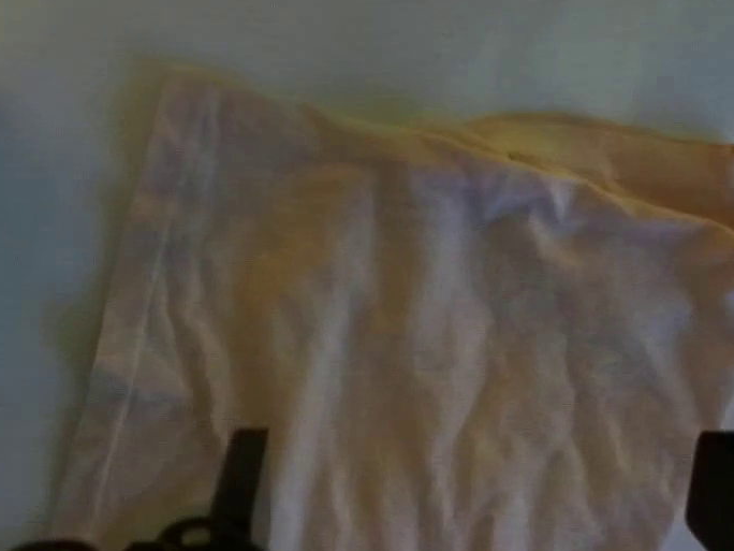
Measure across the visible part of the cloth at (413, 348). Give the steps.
Physical span ≈ 28.9 cm
Opposite edges: (115, 275), (719, 423)
Apparent span = √((719 − 115)² + (423 − 275)²) = 622 px
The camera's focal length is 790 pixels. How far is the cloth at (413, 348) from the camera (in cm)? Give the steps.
Depth = focal length × physical span ÷ apparent span = 790 × 28.9 ÷ 622 = 36.7 cm
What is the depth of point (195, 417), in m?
0.368
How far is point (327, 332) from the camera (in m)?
0.363
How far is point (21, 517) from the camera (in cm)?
37.6
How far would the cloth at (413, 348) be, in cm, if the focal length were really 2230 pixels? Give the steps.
Depth = focal length × physical span ÷ apparent span = 2230 × 28.9 ÷ 622 = 103.6 cm
